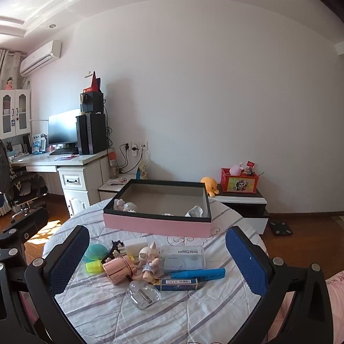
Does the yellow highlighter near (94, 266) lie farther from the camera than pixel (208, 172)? no
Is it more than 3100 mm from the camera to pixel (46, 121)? no
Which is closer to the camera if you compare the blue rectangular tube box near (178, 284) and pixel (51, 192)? blue rectangular tube box near (178, 284)
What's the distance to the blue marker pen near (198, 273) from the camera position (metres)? 0.255
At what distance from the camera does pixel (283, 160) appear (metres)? 1.476
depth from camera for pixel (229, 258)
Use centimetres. 30.9
